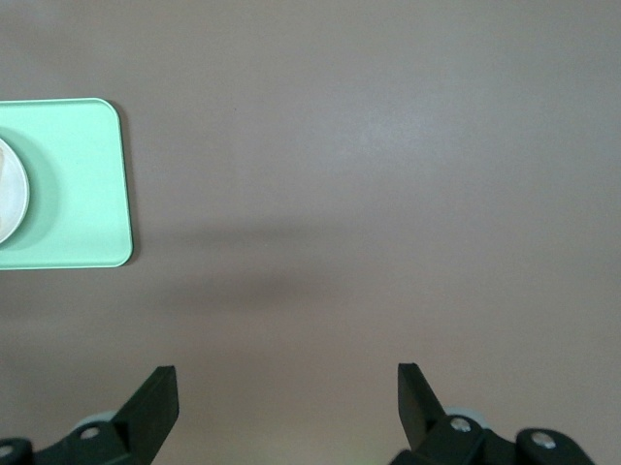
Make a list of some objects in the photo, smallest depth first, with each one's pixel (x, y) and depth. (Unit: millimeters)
- mint green tray: [71, 151]; 588 mm
- white round bowl: [14, 182]; 597 mm

